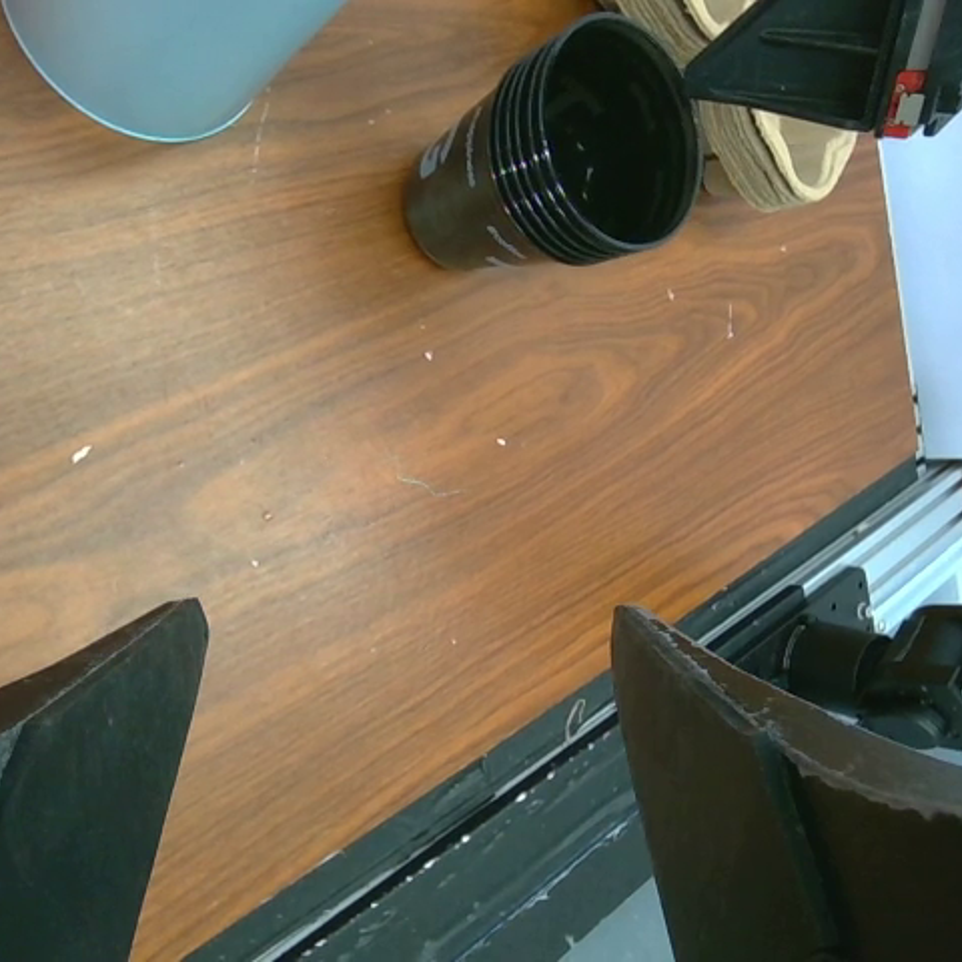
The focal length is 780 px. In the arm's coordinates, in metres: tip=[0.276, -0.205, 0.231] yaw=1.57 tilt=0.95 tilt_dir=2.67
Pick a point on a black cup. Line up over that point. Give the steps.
Black cup: pixel (540, 201)
Spot straight below the gripper: (150, 530)
Error right in the image ~ 0.120 m
Error up in the image ~ 0.129 m
Image right, in the arm's axes = (cos(yaw), sin(yaw)) = (cos(1.57), sin(1.57)) = (0.001, 1.000)
Image up, in the arm's axes = (-sin(yaw), cos(yaw)) = (-1.000, 0.001)
Move = error right * image right + error up * image up = 0.120 * (0.001, 1.000) + 0.129 * (-1.000, 0.001) = (-0.129, 0.120) m
New position = tip + move = (0.276, -0.205) + (-0.129, 0.120) = (0.147, -0.085) m
Distance to move = sqrt((-0.129)**2 + 0.120**2) = 0.176 m
Lined up already (within 0.02 m)? 0.176 >= 0.02, so no
